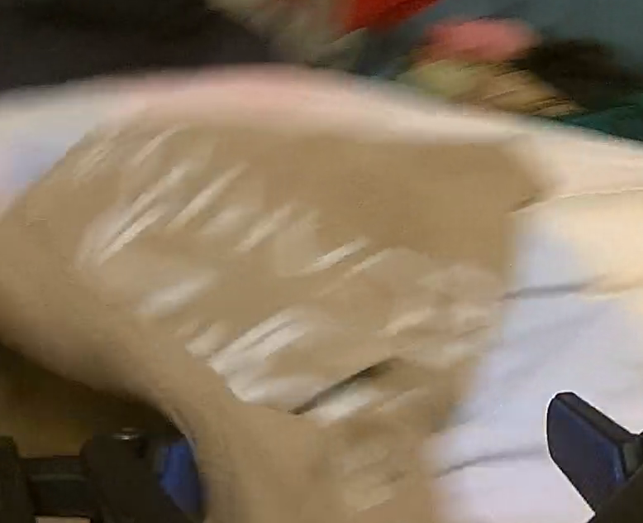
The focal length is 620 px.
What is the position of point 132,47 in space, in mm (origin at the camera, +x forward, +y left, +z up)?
(549, 186, 203)

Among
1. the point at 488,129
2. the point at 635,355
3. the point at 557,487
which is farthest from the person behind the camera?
the point at 488,129

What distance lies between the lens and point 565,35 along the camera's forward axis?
1.456 metres

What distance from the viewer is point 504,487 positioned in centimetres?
24.1

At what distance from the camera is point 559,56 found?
1.281 m

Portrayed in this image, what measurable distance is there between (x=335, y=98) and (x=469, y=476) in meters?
0.493

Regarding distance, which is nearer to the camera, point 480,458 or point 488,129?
point 480,458

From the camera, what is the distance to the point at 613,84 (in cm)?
124.5

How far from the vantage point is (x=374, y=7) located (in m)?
1.231

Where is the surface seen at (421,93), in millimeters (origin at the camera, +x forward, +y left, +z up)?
(1346, -221, 381)

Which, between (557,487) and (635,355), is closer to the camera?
(557,487)

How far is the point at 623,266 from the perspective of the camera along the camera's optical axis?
16.38 inches

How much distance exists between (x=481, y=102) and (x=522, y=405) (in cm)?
103.9

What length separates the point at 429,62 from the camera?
135.7cm

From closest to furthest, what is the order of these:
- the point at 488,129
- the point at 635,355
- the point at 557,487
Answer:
1. the point at 557,487
2. the point at 635,355
3. the point at 488,129

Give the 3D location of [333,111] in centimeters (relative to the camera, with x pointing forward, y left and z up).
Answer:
(61.2, -1.1, 15.2)

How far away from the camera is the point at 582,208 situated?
0.463 meters

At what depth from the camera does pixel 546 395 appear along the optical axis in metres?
0.297

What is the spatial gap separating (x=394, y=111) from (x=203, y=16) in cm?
22.6

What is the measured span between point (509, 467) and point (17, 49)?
53.2cm

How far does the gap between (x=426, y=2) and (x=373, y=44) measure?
259 millimetres

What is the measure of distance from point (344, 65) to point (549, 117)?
19.69 inches
